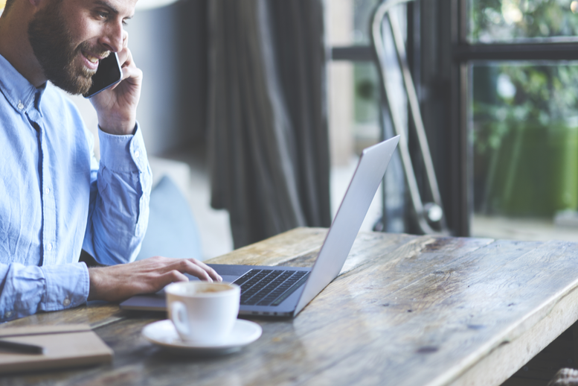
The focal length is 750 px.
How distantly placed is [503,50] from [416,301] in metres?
1.52

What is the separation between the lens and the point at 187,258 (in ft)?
3.82

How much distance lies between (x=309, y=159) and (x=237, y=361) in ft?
6.28

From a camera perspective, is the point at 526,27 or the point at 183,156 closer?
the point at 526,27

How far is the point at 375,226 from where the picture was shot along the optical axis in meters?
2.68

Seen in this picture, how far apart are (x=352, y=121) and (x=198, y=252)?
2.78 ft

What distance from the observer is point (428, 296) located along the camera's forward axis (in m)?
1.14

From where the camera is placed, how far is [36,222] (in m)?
1.30

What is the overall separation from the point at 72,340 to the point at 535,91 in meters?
1.93

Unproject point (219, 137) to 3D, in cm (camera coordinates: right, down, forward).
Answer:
(-27, -22, 292)

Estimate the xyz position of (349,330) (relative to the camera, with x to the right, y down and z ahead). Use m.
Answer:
(0.08, 0.18, 0.98)

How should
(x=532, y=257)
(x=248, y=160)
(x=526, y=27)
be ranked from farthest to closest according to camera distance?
(x=248, y=160)
(x=526, y=27)
(x=532, y=257)

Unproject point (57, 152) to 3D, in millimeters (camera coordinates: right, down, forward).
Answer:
(-436, -76, 1398)

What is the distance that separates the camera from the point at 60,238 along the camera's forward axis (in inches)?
53.7

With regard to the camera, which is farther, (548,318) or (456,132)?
(456,132)

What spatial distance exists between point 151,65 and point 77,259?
1.60 m

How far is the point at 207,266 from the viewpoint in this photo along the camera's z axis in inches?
49.9

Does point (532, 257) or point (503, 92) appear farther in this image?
point (503, 92)

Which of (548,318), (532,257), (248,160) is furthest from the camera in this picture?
(248,160)

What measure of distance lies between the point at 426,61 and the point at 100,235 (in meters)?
1.51

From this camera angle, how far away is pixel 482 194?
2639 mm

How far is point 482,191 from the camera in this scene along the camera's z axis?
264 centimetres

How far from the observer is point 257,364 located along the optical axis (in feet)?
2.80
